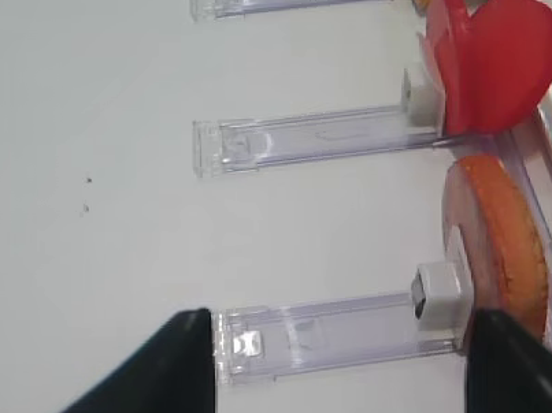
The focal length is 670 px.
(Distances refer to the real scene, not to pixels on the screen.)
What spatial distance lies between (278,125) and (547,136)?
0.523 ft

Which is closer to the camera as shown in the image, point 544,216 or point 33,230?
point 544,216

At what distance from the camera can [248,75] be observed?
442 millimetres

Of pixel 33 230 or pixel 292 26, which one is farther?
pixel 292 26

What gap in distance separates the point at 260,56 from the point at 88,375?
22.8 cm

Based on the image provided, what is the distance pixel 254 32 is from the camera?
46.5 centimetres

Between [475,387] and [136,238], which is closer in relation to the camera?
[475,387]

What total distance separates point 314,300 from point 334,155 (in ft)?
0.311

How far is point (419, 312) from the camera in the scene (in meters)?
0.306

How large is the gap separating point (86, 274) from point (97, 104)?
0.124 metres

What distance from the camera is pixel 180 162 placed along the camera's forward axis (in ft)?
1.335

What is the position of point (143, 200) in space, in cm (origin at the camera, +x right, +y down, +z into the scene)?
(-7.6, -0.4, 39.4)

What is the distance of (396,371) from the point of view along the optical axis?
0.322 metres

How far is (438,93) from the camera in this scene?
361 mm

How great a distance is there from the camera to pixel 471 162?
275mm

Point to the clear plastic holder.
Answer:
[334,331]

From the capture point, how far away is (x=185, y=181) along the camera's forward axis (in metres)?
0.399

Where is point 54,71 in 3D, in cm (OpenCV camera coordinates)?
(-14.7, -9.0, 46.1)
